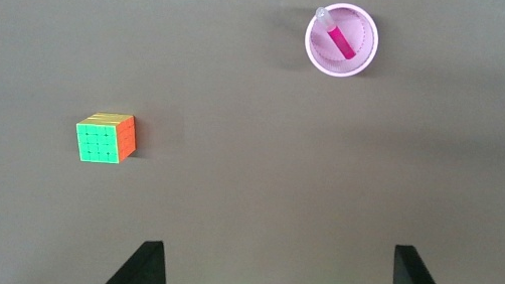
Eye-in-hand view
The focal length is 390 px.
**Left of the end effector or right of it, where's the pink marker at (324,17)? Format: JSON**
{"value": "right"}

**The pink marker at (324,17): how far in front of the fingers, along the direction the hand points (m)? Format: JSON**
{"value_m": 0.310}

